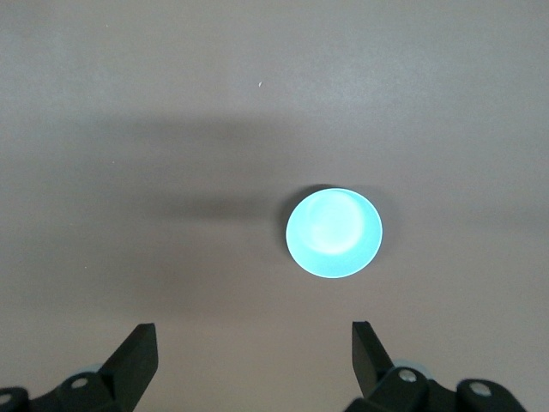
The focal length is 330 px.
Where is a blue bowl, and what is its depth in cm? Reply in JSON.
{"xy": [334, 231], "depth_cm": 45.6}
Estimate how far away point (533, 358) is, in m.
0.500
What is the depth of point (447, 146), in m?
0.421
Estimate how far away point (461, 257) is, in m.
0.462
